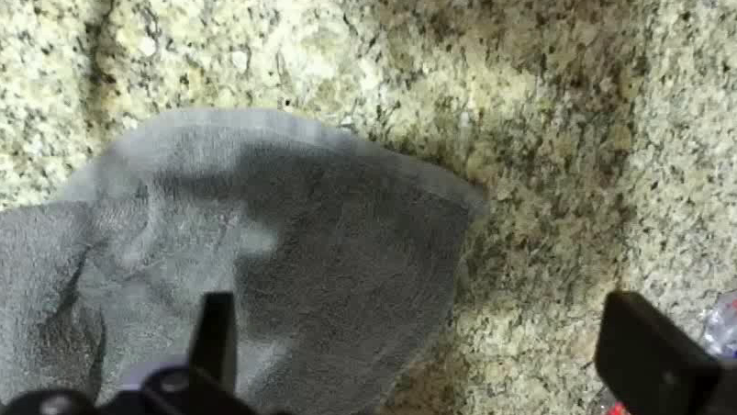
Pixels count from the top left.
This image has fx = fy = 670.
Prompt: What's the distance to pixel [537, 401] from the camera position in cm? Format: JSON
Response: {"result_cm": 65.1}

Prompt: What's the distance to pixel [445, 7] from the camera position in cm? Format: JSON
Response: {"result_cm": 45.2}

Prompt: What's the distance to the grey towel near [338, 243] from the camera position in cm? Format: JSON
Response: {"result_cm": 45.5}

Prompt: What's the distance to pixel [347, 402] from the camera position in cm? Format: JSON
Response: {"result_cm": 52.5}

